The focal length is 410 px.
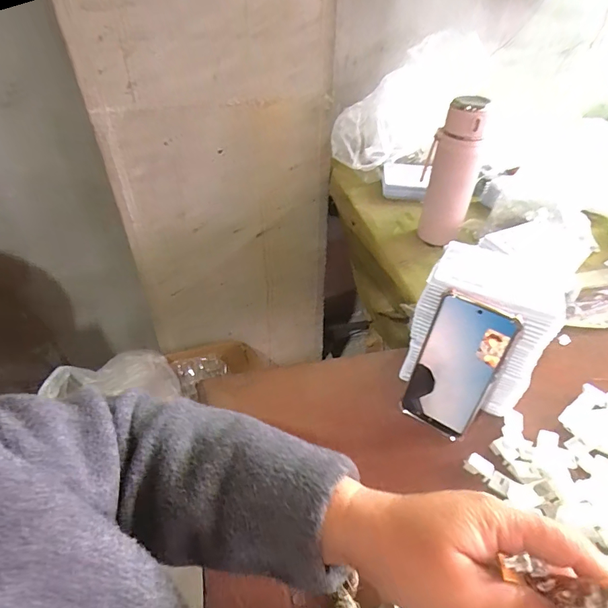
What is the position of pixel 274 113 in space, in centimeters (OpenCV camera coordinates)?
(-5.9, -38.3, 81.9)

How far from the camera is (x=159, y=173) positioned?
804 millimetres

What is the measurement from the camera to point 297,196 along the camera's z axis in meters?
0.923

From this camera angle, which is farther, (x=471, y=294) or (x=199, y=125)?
(x=199, y=125)

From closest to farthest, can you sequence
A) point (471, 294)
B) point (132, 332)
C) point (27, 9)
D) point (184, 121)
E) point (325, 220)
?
point (471, 294) < point (27, 9) < point (184, 121) < point (325, 220) < point (132, 332)

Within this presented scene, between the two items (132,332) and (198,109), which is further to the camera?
(132,332)

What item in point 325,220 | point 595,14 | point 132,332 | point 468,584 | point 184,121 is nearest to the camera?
point 468,584

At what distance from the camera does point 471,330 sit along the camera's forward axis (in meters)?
0.413

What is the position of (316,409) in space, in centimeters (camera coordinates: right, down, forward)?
(1.6, 13.2, 51.1)

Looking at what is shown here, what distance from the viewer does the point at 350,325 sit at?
152.0 cm

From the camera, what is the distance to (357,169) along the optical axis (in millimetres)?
877

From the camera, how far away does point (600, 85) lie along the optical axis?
4.056 feet

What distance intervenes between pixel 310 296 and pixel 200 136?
487mm

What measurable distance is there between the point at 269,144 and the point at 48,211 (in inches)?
24.38

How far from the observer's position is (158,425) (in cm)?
28.5

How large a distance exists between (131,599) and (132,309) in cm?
129.0

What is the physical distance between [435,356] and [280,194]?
0.585m

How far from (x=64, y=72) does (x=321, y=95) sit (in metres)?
0.462

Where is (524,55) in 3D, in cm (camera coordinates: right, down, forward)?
(61.1, -68.7, 112.8)

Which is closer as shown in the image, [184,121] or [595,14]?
[184,121]

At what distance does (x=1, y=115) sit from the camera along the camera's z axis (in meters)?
0.866

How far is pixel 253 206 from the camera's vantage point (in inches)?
35.62

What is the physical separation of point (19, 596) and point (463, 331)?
1.271 ft
